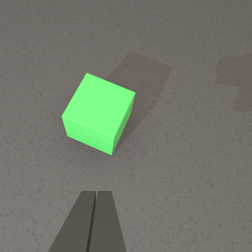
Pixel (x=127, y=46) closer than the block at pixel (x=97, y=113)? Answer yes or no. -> No.
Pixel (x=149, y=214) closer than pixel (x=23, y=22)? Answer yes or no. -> Yes.
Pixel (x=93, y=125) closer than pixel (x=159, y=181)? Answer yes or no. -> Yes.
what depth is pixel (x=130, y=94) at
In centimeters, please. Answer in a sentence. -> The camera is 23.0 cm from pixel (x=130, y=94).
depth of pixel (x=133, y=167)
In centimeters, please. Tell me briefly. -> 25.3 cm.
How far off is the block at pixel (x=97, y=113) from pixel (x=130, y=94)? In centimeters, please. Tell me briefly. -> About 3.2 cm apart.
